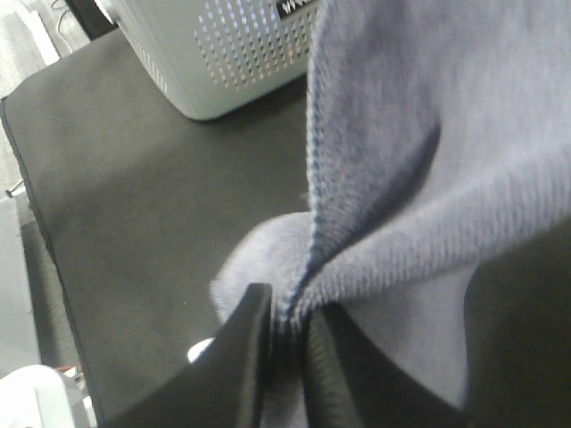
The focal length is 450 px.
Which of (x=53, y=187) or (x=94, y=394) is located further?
(x=53, y=187)

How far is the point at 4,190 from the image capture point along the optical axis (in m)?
1.301

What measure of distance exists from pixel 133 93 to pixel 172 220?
24.4 cm

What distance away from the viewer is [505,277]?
363mm

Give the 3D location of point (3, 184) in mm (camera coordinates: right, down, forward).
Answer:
(-892, -46, 1424)

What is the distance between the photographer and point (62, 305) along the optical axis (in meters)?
0.452

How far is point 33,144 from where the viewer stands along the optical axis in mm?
603

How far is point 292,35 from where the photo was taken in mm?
504

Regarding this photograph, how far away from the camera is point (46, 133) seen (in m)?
0.611

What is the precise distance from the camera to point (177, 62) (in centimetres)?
46.7

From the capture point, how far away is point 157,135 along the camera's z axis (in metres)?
0.561

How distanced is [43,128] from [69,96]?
0.209 feet

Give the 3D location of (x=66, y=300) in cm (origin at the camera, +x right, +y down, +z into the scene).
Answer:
(-21.8, 10.1, 44.8)

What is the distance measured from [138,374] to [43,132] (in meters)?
0.392

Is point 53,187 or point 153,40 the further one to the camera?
point 53,187

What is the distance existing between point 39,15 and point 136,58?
2.473 m

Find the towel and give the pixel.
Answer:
(418,134)

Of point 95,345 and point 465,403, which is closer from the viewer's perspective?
point 465,403
